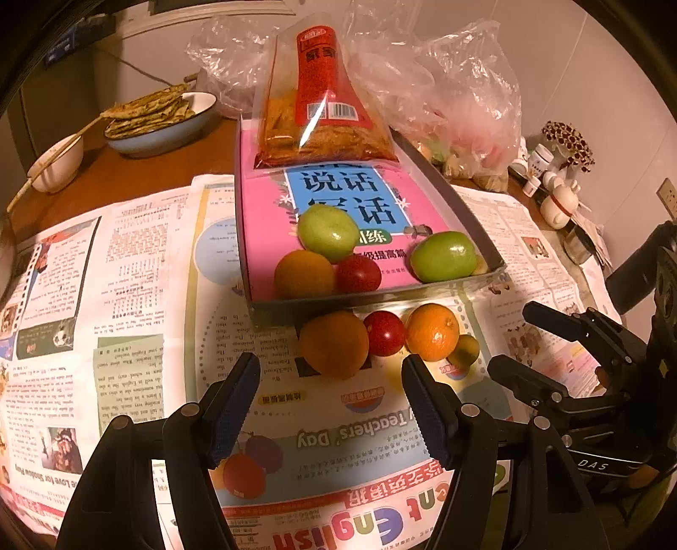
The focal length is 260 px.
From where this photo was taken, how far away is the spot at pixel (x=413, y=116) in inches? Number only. 11
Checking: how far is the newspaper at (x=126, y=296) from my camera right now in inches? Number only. 6
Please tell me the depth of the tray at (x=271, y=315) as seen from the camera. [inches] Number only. 6
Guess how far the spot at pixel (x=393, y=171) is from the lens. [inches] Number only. 12
